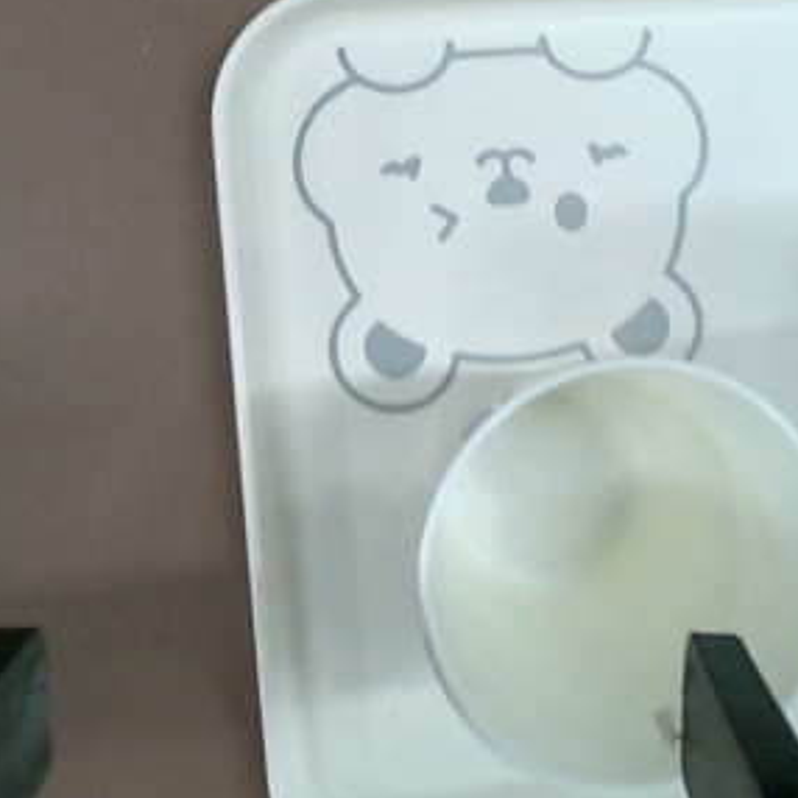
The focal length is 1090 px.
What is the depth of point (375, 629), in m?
0.265
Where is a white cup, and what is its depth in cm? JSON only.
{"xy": [631, 506], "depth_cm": 27.1}
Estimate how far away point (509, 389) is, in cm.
26.8
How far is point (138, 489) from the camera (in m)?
0.264
